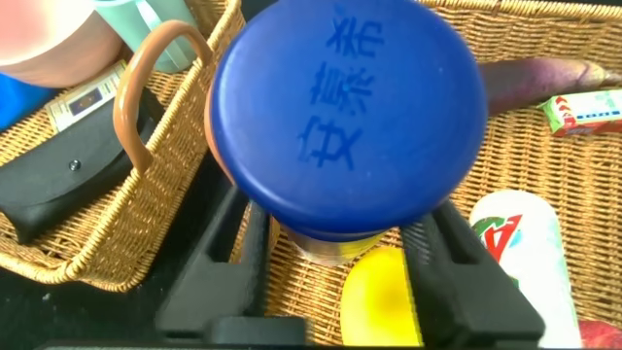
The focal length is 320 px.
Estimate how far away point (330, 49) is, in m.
0.065
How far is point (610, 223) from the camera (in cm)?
22.6
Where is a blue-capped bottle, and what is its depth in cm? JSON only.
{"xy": [346, 113], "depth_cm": 6.1}
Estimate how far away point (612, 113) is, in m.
0.237
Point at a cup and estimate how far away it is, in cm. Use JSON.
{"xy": [134, 16], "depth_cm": 27.5}
